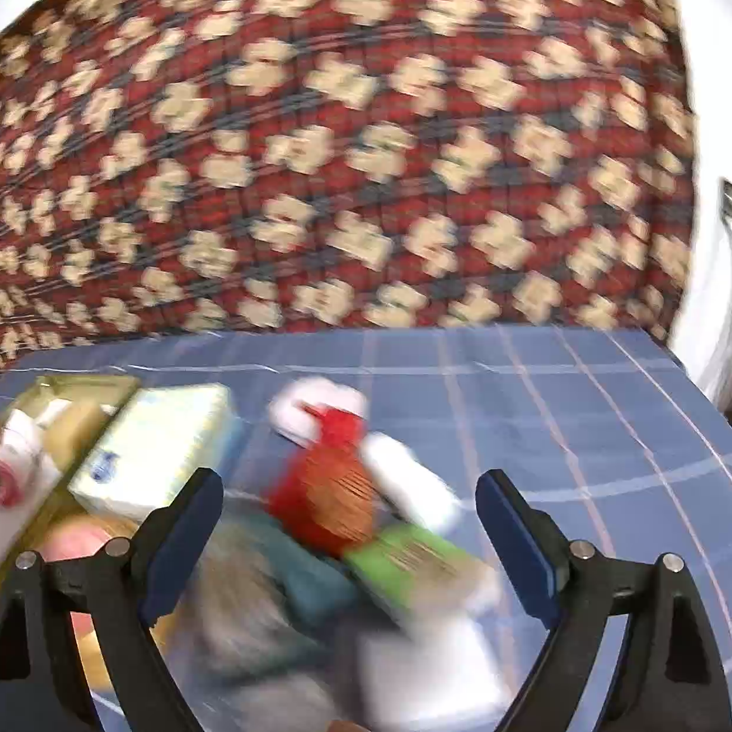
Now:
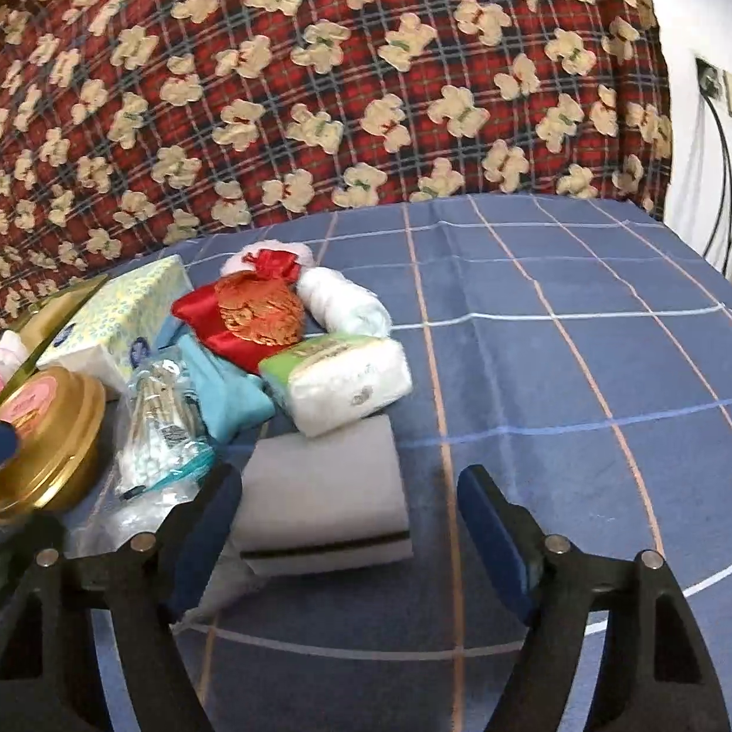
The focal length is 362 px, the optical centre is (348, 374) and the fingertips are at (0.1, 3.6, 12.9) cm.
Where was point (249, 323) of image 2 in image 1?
[333, 512]
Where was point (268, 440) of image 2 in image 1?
[373, 640]
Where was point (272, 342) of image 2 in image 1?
[356, 532]
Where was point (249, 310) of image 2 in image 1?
[332, 497]
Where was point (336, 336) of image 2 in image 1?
[420, 536]
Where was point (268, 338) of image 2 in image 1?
[353, 529]
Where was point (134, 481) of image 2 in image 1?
[240, 666]
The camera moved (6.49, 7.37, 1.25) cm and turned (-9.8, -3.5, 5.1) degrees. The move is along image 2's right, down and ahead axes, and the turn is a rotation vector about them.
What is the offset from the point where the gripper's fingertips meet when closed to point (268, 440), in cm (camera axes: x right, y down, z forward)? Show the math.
In image 1: (373, 640)
Lens distortion: too large to triangulate
Depth ≈ 14.0 cm
Right of the camera ≈ -3.2 cm
Down from the camera ≈ 2.7 cm
From the fingertips = (right, down, depth) - fingertips = (-3.2, 2.7, 14.0) - (0.1, 3.6, 12.9) = (-3.3, -0.9, 1.1) cm
If I closed now, would that point be between the fingertips? maybe
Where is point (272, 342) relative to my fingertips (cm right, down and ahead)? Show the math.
In image 1: (356, 532)
Lens distortion: too large to triangulate
Depth ≈ 19.6 cm
Right of the camera = (x - centre x) * depth / focal length = (272 - 348) * 19.6 / 362 = -4.1 cm
Down from the camera = (y - centre y) * depth / focal length = (342 - 374) * 19.6 / 362 = -1.7 cm
From the fingertips = (right, down, depth) - fingertips = (-4.1, -1.7, 19.6) - (0.1, 3.6, 12.9) = (-4.2, -5.3, 6.7) cm
If I closed now, would that point be between the fingertips? no
